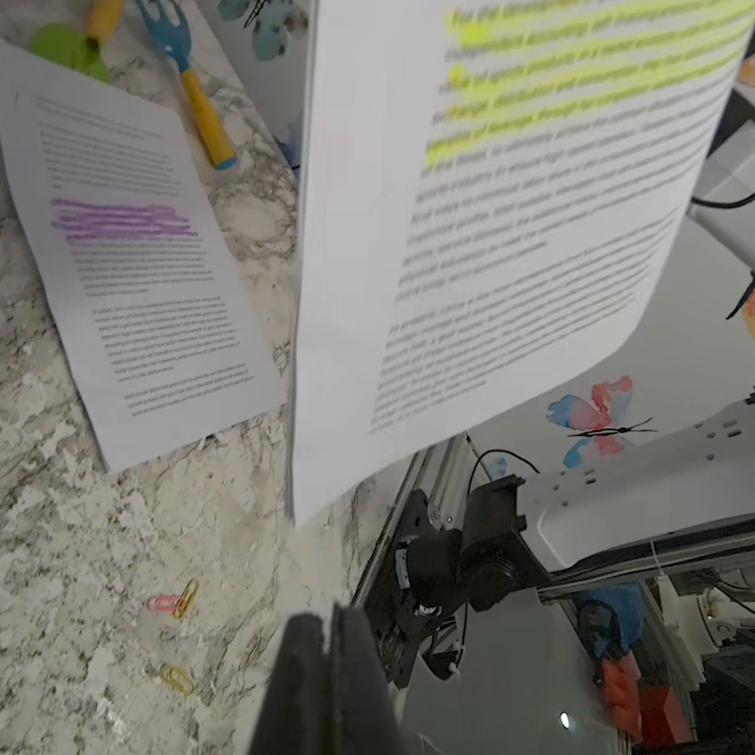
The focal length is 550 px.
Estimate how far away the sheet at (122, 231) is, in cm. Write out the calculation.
Actual size ≈ 30.0 cm
Edges: (61, 67), (199, 438)
Size in pixels = √((199 - 61)² + (438 - 67)²) = 396 px
Distance = focal length × actual size / size in pixels = 550 × 30.0 / 396 = 41.7 cm
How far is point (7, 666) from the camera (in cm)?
28.5
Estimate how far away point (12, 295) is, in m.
0.36
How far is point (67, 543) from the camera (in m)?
0.33
